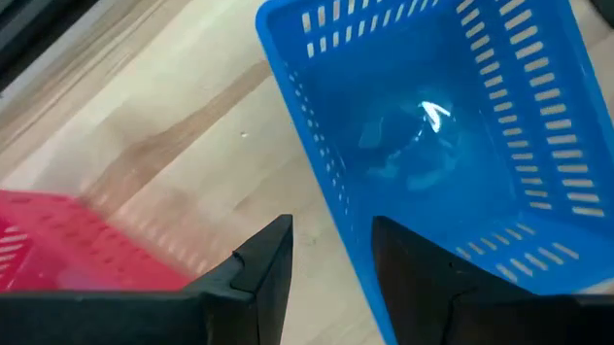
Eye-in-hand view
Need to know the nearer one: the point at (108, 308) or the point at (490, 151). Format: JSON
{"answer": "point at (108, 308)"}
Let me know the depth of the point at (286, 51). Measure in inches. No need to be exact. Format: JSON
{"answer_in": 6}
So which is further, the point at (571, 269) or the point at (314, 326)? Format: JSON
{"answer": "point at (314, 326)"}
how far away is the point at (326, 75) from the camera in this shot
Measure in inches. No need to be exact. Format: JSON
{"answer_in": 7}
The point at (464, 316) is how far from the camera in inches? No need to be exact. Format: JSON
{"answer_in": 2}
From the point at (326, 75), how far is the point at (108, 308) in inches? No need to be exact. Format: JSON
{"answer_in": 6}
